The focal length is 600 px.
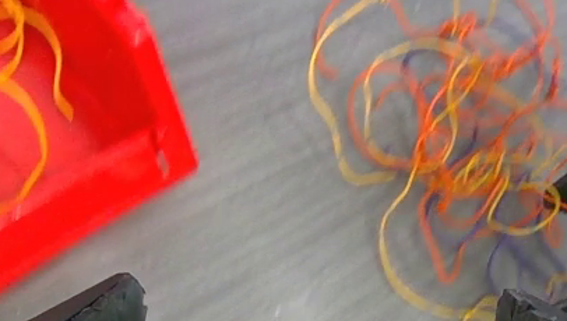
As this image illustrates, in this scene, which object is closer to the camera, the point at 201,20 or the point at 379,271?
the point at 379,271

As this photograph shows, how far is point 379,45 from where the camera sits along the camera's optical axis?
14.22 inches

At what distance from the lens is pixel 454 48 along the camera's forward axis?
37.4cm

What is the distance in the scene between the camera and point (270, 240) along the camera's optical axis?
11.67 inches

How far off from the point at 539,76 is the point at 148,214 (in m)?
0.26

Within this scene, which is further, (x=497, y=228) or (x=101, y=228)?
(x=497, y=228)

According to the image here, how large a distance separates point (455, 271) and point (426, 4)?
0.560ft

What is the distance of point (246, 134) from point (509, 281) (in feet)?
0.53

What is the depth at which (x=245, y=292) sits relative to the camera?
0.28 meters

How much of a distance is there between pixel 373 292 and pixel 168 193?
0.11 metres

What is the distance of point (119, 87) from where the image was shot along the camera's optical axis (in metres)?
0.27

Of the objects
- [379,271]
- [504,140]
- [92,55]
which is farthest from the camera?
[504,140]

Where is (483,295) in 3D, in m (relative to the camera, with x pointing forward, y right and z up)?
(0.311, 0.108, -0.072)

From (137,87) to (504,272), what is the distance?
21.2 cm

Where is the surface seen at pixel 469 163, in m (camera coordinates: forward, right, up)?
(0.341, 0.108, -0.002)

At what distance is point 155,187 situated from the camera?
10.39 inches

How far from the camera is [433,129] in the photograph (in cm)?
34.4

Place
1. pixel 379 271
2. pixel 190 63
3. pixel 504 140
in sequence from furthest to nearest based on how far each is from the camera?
pixel 504 140 > pixel 190 63 > pixel 379 271

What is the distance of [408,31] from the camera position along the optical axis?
0.37m

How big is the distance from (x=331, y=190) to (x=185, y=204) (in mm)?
76

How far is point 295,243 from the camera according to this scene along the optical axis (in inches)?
11.77

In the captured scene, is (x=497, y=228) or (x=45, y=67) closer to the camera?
(x=45, y=67)

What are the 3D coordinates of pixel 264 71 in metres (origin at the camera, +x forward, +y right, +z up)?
(0.335, -0.009, 0.047)
